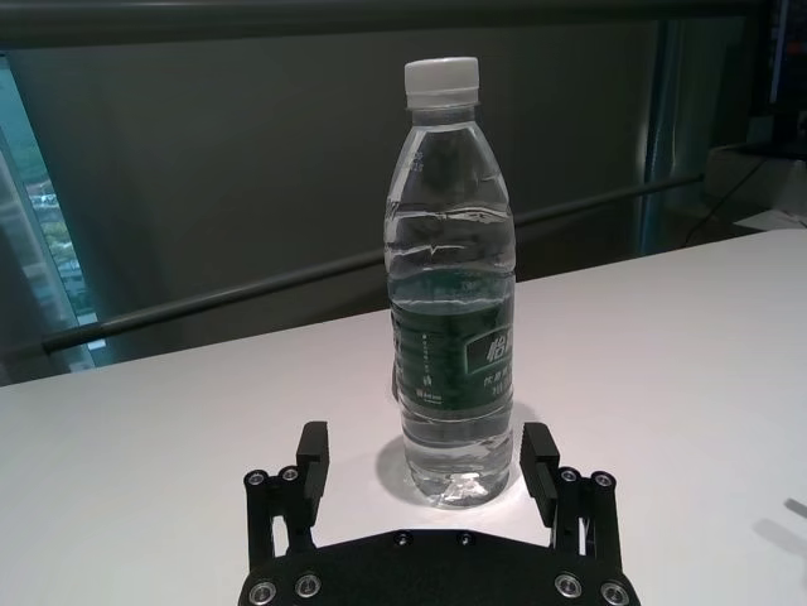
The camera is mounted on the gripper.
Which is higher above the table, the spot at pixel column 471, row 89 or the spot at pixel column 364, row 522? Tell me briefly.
The spot at pixel column 471, row 89 is higher.

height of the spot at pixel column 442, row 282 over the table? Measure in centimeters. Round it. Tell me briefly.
Its height is 13 cm.

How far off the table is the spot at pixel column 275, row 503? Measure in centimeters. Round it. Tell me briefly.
It's 11 cm up.

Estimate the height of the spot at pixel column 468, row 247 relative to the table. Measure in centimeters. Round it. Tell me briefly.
It's 15 cm up.

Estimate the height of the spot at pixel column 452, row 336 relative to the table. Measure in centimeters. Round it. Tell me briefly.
It's 11 cm up.

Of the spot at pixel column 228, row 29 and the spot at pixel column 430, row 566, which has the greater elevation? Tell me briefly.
The spot at pixel column 228, row 29 is higher.

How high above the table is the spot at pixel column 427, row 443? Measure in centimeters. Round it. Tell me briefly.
It's 4 cm up.

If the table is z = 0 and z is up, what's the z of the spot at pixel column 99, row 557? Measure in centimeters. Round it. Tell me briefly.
Its height is 0 cm.

